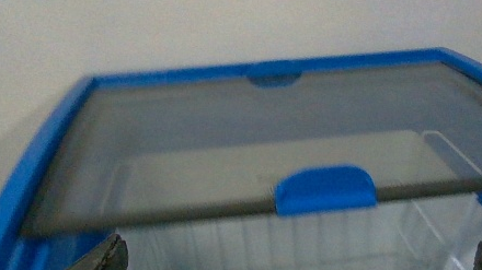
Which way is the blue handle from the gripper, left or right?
right

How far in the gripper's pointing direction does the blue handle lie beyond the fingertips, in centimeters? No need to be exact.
~20 centimeters

